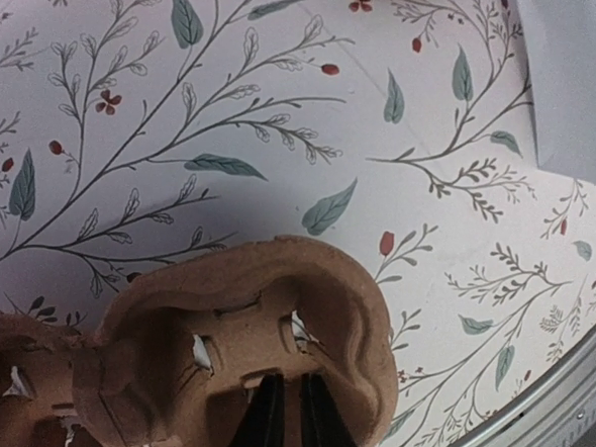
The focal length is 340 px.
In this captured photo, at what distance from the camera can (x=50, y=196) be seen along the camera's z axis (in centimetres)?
13.1

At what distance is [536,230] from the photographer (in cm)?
17.4

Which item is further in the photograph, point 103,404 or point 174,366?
point 174,366

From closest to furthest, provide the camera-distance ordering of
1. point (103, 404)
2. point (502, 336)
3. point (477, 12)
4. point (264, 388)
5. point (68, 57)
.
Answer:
point (264, 388) → point (103, 404) → point (68, 57) → point (477, 12) → point (502, 336)

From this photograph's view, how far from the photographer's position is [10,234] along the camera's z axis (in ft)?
0.423

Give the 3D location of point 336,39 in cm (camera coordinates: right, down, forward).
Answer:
(1.8, -8.5, 14.4)

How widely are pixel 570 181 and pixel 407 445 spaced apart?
0.649 ft

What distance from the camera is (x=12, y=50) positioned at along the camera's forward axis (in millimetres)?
118

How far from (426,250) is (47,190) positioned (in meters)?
0.185

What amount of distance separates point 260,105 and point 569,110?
0.650ft

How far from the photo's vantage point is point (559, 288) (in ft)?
0.603

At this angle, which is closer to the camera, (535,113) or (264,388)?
(264,388)

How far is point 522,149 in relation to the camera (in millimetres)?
167

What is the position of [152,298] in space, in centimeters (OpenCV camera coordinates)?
(-4.7, 2.5, 10.3)

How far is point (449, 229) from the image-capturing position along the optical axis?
0.163m

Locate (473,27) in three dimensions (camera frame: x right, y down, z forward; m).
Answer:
(0.099, -0.108, 0.154)

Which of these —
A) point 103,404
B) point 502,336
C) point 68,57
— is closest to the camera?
point 103,404

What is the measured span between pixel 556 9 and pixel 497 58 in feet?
0.286

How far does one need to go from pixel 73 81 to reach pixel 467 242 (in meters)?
0.211

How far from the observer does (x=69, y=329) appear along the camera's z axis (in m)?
0.139

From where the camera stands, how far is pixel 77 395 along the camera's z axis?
0.338 ft

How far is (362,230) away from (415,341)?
69 millimetres
